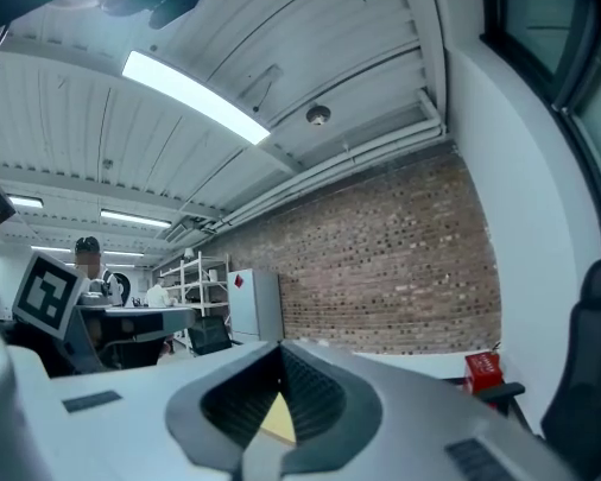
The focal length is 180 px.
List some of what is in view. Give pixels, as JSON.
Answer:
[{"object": "red plastic crate", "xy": [481, 371]}]

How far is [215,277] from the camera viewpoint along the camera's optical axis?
2951 millimetres

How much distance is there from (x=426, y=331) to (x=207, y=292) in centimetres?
392.6

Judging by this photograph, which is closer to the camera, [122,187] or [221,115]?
[221,115]

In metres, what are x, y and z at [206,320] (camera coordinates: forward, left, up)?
(1.696, 1.025, -0.873)

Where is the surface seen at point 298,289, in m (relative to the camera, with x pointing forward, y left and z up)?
(2.327, 0.018, -0.647)

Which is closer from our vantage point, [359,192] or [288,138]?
[288,138]

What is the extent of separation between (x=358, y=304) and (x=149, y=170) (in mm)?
3030

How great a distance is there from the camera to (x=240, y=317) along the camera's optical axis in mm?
2069

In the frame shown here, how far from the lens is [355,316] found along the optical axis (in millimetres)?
1885

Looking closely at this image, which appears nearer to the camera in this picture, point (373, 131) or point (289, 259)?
point (373, 131)

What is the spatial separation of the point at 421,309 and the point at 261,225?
2436 mm

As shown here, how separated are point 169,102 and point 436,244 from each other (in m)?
2.727

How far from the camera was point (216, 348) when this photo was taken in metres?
1.594

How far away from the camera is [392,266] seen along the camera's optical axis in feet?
5.794

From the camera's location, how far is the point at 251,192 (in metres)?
2.861

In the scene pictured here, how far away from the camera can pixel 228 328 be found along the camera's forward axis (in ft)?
9.825

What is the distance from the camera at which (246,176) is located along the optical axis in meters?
2.402
